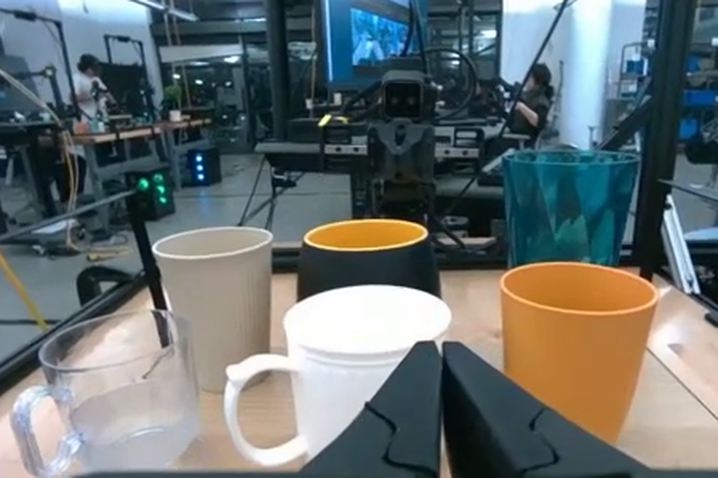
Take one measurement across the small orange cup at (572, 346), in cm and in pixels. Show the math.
Real size ≈ 6.7 cm
Endpoints: (502, 330), (639, 362)
Size in the image = √((639 - 502)² + (362 - 330)²) = 141 px
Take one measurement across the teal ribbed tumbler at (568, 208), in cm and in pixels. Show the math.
Real size ≈ 8.0 cm
Endpoints: (506, 208), (629, 208)
Size in the image = 629 - 506 = 123 px
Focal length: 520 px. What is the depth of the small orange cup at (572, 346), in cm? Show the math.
Depth = focal length × real size / size in the image = 520 × 6.7 / 141 = 24.7 cm
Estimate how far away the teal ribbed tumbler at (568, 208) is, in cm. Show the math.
Depth = focal length × real size / size in the image = 520 × 8.0 / 123 = 33.8 cm
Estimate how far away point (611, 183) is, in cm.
32.2
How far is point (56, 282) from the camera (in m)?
3.235
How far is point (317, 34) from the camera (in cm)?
108.6
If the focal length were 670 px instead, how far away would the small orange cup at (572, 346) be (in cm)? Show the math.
Depth = focal length × real size / size in the image = 670 × 6.7 / 141 = 31.8 cm
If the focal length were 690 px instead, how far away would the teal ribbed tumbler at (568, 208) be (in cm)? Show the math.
Depth = focal length × real size / size in the image = 690 × 8.0 / 123 = 44.9 cm
